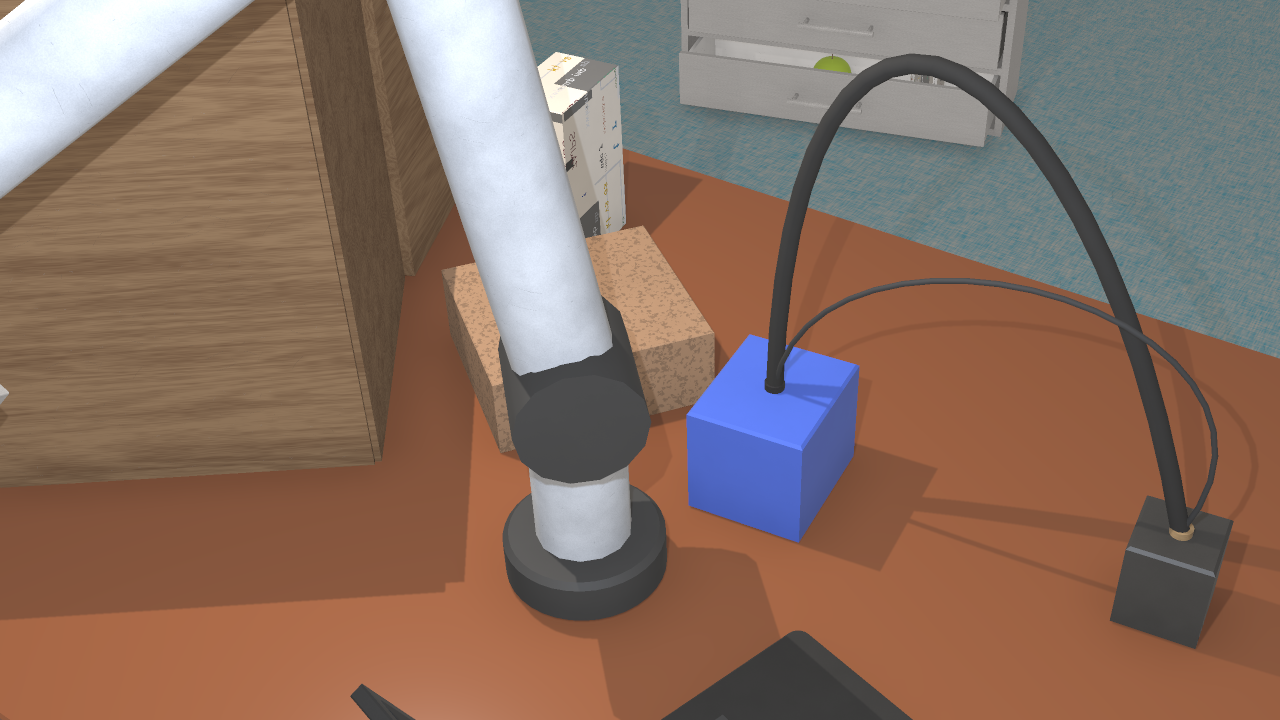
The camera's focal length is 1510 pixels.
What's the distance to point column 439, row 577 from the camera position? I need it in meters.

approx. 1.01 meters

distance from camera to point column 1075, row 21? I need it in meters.

approx. 3.23 meters

how much further back is point column 1040, row 285 compared to point column 558, row 401
I need it in meters.

approx. 0.38 meters

Give the depth of point column 977, row 105 relative to the camera. I need it in meters.

approx. 2.75 meters

nearer the camera? point column 627, row 130 or point column 76, row 437

point column 76, row 437

What's the 3D distance point column 1075, row 21 to point column 439, row 577? I need it in meters.

approx. 2.61 meters

